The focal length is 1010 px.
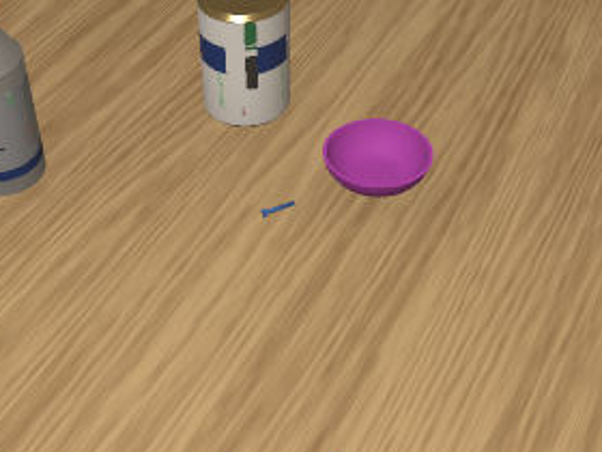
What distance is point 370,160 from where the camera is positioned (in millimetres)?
816

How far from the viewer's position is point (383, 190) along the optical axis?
0.760 m

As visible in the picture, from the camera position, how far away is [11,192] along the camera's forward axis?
0.788 m

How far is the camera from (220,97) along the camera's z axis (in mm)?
834

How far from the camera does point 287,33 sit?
2.670 feet

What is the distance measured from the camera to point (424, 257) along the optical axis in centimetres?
74.4

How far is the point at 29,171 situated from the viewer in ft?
2.581

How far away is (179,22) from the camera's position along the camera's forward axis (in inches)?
38.33

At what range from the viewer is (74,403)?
2.110 ft
